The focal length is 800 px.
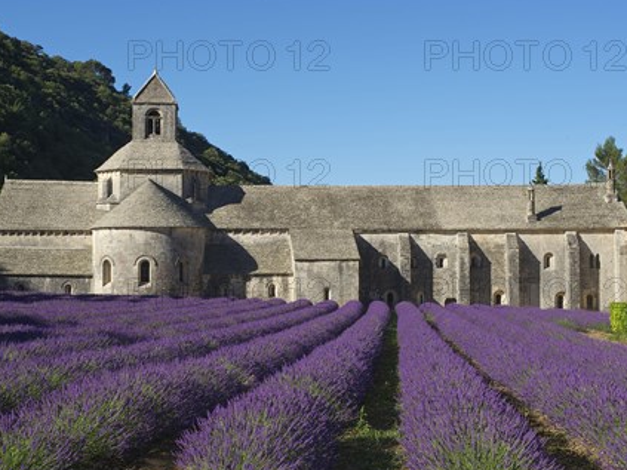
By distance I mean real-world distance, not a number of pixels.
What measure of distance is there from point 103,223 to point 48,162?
109 feet

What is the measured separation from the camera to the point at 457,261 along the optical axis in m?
43.0

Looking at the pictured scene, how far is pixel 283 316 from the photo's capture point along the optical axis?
24.4 meters

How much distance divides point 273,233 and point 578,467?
35.1 meters

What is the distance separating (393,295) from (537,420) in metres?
32.0

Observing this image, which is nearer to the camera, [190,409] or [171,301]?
[190,409]

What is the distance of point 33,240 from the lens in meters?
41.2

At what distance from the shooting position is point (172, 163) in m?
42.8

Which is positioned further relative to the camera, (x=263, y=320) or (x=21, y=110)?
(x=21, y=110)

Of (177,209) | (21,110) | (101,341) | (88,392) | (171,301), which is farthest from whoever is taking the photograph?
(21,110)

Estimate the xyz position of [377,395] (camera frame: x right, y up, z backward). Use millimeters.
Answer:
(1002, -2530, -12794)

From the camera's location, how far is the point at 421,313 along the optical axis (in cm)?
3115

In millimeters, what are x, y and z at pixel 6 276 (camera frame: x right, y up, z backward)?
(-15198, -2063, -38997)

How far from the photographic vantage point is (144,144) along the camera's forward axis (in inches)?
1732

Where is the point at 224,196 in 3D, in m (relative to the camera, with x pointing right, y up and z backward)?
(-4.98, 2.16, -44.58)

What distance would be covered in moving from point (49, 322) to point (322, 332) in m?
6.51

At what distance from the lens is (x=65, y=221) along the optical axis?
41.7 meters

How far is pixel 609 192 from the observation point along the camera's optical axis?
4554 centimetres

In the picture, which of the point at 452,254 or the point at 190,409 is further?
the point at 452,254

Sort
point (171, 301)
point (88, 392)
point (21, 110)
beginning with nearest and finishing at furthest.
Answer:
point (88, 392) < point (171, 301) < point (21, 110)

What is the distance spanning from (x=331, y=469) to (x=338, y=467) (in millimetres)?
374

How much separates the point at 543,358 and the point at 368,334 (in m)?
4.83

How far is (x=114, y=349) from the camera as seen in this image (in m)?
12.8
